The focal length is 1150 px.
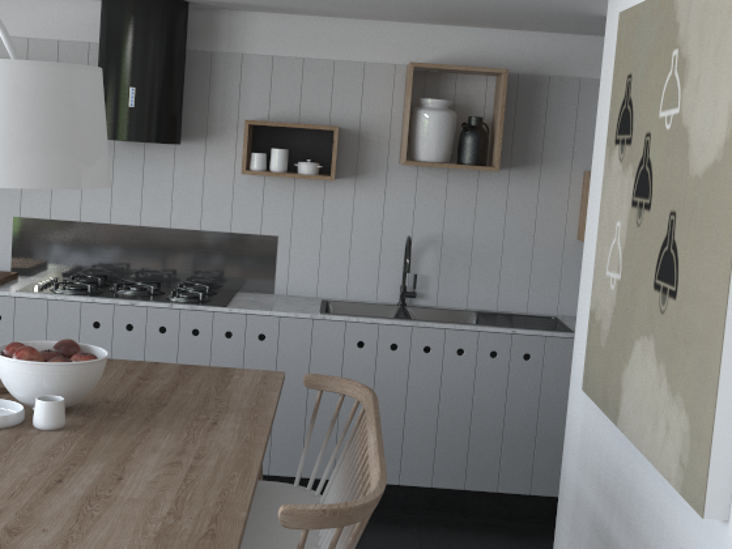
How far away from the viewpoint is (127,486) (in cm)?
257

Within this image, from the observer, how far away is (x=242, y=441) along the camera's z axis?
3.03 m

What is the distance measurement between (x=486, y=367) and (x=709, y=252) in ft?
9.06

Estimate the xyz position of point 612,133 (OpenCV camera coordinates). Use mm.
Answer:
(770, -441, 3656)

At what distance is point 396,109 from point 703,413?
3.43m

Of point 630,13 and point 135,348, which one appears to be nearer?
point 630,13

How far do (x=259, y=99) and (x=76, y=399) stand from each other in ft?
9.44

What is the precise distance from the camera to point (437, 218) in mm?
5823

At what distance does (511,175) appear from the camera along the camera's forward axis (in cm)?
580

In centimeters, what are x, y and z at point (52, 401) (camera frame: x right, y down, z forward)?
(-81, 33, 297)

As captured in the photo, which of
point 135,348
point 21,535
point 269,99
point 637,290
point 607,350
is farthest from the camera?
point 269,99

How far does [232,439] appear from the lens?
304cm

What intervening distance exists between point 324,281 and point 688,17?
317cm

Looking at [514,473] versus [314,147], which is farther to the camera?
[314,147]

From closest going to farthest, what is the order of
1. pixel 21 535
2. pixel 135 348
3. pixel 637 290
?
1. pixel 21 535
2. pixel 637 290
3. pixel 135 348

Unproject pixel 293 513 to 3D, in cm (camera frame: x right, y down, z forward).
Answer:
(-15, 48, 235)

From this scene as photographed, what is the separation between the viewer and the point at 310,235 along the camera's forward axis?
19.1 feet

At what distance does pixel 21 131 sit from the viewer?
2.57 metres

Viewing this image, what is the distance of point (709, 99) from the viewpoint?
270 cm

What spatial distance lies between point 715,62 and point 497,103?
297 cm

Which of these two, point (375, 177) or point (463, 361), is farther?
point (375, 177)

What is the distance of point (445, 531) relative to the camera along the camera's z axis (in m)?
5.16

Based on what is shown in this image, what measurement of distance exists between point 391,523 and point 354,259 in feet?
4.48
